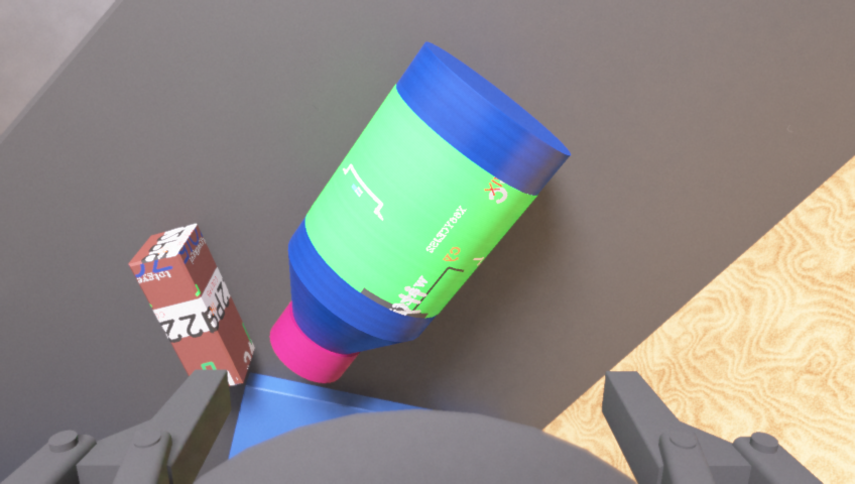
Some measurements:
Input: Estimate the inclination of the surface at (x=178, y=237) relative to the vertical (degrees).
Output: 0
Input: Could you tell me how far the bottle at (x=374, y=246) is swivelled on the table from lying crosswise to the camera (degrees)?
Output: 54
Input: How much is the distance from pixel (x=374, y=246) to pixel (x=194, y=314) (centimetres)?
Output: 8.1
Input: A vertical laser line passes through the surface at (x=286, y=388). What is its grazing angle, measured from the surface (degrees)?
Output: 2
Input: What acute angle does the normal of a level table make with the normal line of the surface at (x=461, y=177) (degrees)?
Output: 4
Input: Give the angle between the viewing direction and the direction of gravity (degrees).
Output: 26
